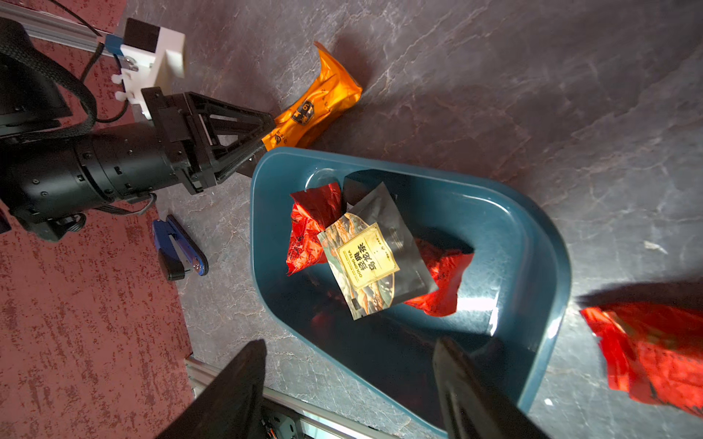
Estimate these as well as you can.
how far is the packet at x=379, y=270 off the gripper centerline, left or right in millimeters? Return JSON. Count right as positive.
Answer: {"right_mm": 24}
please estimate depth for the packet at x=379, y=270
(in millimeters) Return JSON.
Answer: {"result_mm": 191}
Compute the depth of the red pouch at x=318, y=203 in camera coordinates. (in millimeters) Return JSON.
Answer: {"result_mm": 232}
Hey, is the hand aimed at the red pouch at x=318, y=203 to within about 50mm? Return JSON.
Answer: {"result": true}
